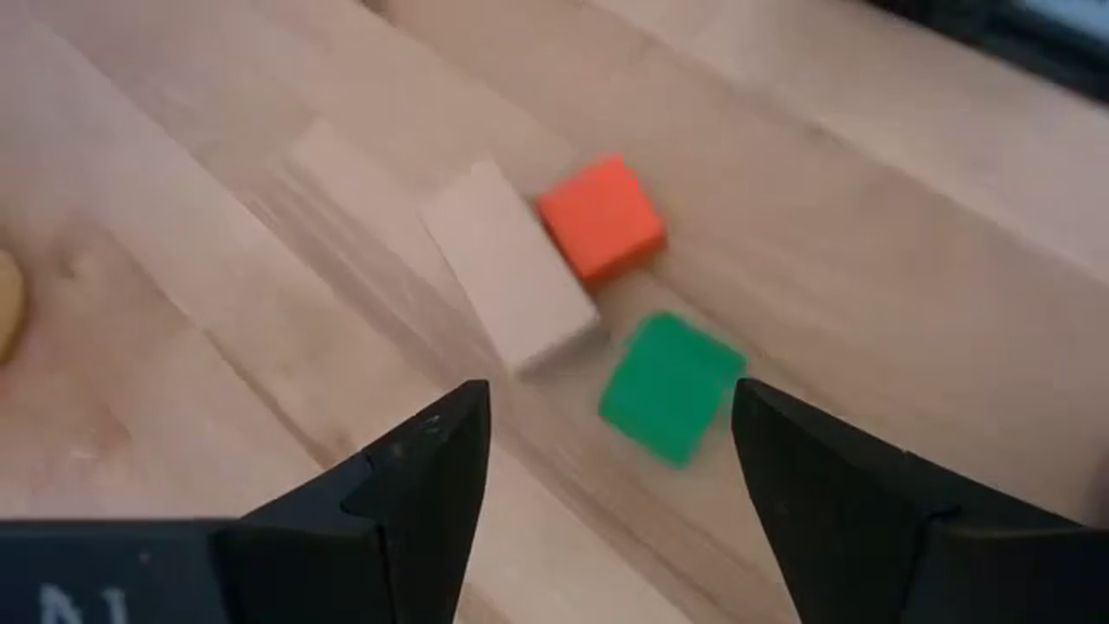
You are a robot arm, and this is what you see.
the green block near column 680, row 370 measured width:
2.7 centimetres
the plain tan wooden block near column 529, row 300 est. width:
2.7 centimetres
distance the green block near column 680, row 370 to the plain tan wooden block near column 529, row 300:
4.3 centimetres
